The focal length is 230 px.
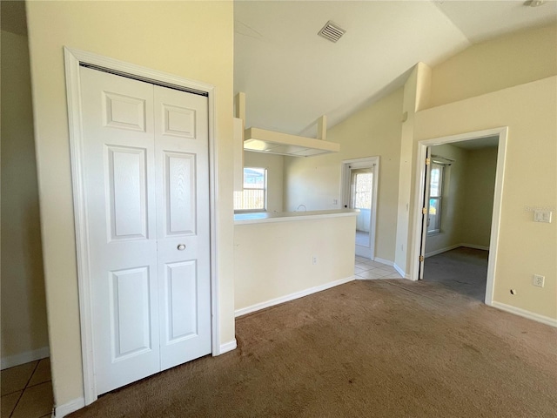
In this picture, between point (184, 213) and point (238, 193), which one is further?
point (238, 193)

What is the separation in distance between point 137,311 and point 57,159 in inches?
40.5

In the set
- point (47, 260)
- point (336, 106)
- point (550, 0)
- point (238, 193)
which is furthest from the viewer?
point (238, 193)

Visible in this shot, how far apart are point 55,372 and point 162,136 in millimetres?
1522

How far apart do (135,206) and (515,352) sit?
10.5 ft

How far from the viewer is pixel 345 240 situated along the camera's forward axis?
3412 millimetres

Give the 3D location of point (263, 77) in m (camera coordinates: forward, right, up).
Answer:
(3.19, -0.21, 1.79)

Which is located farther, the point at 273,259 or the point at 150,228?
the point at 273,259

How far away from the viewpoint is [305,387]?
5.24 ft

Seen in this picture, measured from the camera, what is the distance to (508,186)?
8.67 ft

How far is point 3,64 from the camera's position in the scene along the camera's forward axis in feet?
5.19

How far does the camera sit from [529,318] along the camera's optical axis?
8.31 ft

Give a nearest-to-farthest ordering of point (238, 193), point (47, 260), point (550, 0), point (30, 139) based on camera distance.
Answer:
point (47, 260), point (30, 139), point (550, 0), point (238, 193)

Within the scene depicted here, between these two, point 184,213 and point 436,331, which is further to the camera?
point 436,331

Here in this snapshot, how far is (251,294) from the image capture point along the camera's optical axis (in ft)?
8.55

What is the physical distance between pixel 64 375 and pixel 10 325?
81cm

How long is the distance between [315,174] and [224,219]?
4.38 meters

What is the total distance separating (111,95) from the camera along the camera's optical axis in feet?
4.58

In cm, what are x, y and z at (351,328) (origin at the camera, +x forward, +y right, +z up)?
(229, 71, -117)

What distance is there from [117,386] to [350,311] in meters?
2.16

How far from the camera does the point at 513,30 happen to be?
2.78 metres

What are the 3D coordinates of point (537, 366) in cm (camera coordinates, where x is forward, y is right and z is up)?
(182, 201, -122)

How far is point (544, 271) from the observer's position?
2467mm
